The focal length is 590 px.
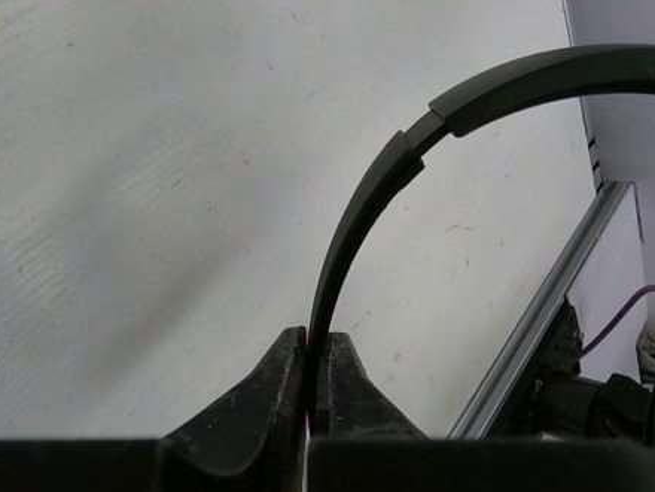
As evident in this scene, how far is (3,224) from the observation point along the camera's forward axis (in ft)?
0.70

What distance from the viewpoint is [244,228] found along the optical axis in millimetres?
292

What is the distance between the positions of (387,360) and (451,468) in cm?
36.2

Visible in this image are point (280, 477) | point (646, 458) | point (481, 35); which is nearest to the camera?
point (646, 458)

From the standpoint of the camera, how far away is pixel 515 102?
10.6 cm

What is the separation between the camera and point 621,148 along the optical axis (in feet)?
2.13

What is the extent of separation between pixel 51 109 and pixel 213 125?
72 mm

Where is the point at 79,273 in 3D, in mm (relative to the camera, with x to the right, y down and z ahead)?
(-100, 11, 236)

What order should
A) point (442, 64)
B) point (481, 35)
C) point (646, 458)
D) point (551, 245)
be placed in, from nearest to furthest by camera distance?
point (646, 458) < point (442, 64) < point (481, 35) < point (551, 245)

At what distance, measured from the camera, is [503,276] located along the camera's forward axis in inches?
19.23

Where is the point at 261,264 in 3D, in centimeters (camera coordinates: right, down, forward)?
(-3.4, 1.0, 30.2)

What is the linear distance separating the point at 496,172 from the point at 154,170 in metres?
0.29

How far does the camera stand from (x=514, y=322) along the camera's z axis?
1.683 ft

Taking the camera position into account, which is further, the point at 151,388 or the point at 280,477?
the point at 151,388

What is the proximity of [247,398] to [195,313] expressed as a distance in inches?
7.34

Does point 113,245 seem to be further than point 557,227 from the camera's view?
No

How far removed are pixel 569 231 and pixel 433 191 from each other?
0.24m

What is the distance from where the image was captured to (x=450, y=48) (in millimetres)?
397

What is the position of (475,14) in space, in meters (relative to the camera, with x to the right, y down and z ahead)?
(0.104, -0.162, 0.415)

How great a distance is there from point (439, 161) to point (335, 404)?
1.083ft

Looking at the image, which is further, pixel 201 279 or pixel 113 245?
pixel 201 279

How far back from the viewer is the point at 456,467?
0.107 feet

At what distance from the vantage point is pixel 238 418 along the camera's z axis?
88 millimetres
